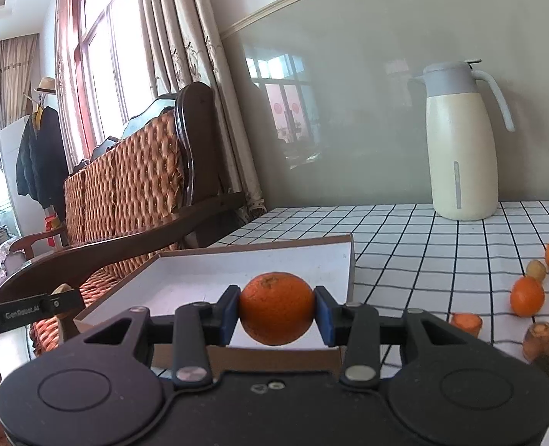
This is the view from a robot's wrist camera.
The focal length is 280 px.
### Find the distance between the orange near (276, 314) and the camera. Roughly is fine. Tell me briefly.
It's roughly 11 centimetres from the lens.

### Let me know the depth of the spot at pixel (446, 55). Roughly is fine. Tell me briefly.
The spot at pixel (446, 55) sits about 44 centimetres away.

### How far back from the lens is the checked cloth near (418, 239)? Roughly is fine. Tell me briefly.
It's about 40 centimetres away.

